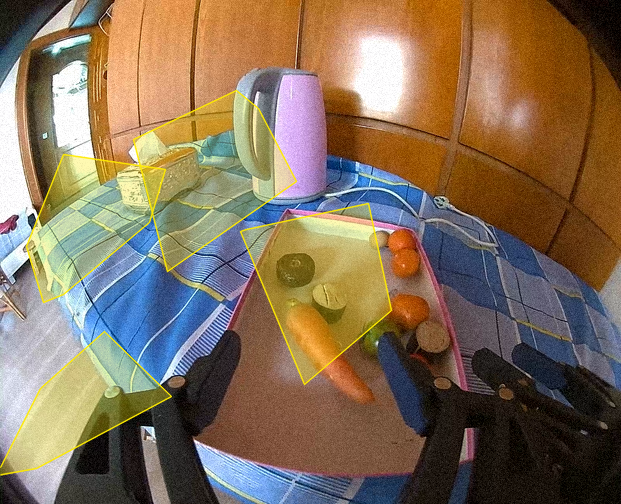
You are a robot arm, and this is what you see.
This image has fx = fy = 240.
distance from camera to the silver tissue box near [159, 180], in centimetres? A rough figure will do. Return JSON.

{"value_cm": 38}

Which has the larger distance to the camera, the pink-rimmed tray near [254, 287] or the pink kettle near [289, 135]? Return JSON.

{"value": "pink kettle"}

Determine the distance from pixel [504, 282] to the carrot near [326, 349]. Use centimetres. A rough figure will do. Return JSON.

{"value_cm": 35}

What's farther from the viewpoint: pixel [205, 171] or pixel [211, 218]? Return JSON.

{"value": "pixel [205, 171]"}

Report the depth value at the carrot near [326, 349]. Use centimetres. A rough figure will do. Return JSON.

{"value_cm": 17}

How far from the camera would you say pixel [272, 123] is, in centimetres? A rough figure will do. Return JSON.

{"value_cm": 32}

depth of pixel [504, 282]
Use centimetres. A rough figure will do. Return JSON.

{"value_cm": 30}

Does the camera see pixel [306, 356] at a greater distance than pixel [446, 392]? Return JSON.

{"value": true}

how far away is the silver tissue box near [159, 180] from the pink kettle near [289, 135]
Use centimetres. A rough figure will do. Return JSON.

{"value_cm": 27}

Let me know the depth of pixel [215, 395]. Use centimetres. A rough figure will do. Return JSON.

{"value_cm": 8}

